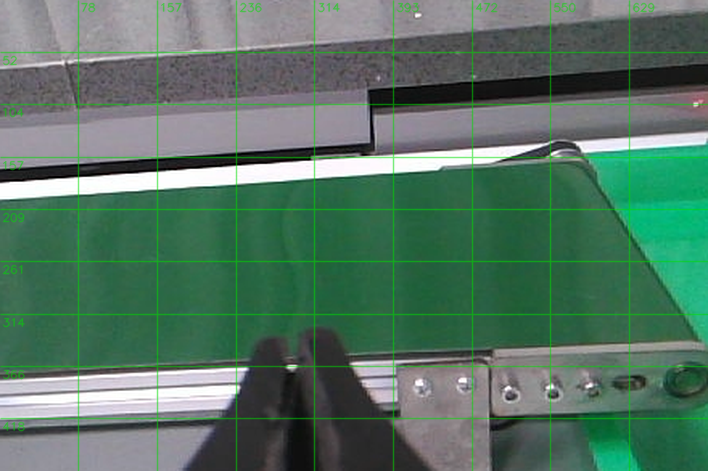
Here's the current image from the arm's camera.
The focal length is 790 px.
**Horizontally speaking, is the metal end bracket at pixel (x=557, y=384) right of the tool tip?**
Yes.

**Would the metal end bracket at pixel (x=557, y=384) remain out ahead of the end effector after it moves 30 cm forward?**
No.

